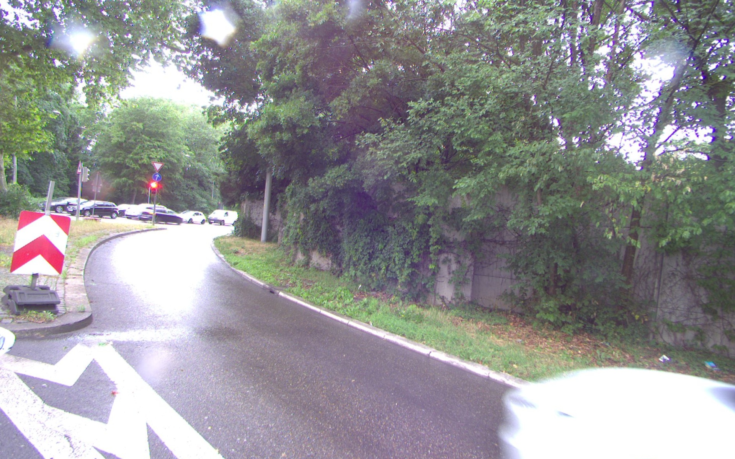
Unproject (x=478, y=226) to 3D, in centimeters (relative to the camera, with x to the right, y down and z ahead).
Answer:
(242, -29, 837)

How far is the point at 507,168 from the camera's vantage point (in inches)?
227

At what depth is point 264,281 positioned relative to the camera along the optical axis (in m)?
11.0

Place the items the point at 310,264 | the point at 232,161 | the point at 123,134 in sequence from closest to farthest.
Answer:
1. the point at 310,264
2. the point at 232,161
3. the point at 123,134

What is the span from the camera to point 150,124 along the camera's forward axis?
54199 mm

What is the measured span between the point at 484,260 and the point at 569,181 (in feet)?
14.4

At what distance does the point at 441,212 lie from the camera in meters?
7.74

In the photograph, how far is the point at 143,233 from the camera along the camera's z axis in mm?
22327

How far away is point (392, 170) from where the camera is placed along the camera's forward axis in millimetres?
7130

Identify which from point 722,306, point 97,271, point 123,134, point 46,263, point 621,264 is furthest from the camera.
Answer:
point 123,134

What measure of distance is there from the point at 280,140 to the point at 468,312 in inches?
249

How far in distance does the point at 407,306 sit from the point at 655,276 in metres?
5.03

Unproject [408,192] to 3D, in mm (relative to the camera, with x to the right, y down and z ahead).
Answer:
(1013, -1178, 9710)

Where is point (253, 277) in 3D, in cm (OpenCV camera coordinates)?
(-355, 112, 1162)

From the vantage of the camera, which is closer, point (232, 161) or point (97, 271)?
point (97, 271)

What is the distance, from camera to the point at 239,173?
25037mm

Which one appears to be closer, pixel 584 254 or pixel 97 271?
pixel 584 254

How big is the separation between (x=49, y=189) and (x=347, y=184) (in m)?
57.6

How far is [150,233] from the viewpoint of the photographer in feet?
76.6

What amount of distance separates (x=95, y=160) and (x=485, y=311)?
6313cm

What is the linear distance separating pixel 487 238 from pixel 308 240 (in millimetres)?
6552

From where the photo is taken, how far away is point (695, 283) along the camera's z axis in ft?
23.6

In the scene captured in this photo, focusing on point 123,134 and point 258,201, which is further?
point 123,134
